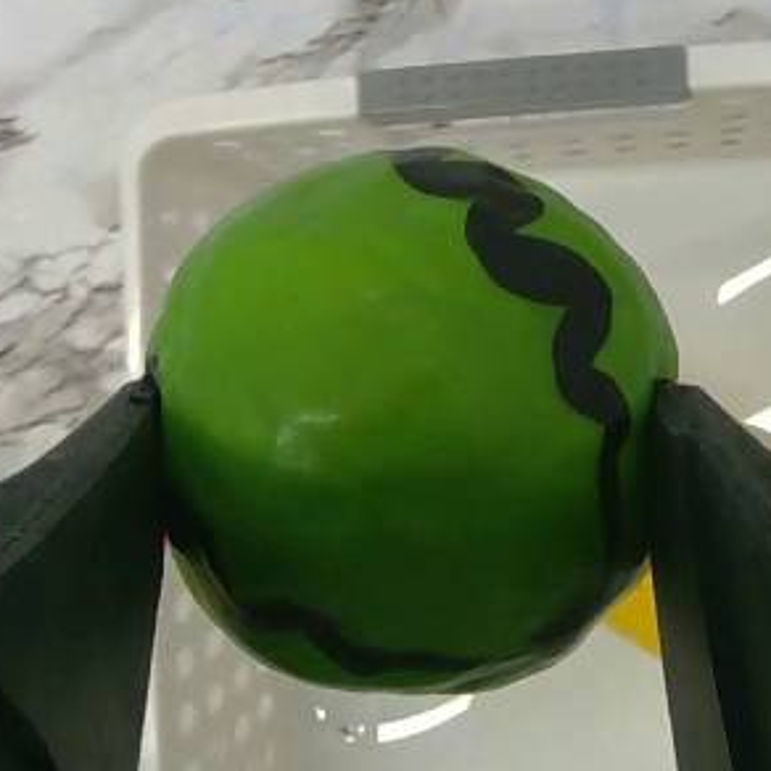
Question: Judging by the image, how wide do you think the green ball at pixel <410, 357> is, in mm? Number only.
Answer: 59

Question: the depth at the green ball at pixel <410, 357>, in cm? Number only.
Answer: 11.8

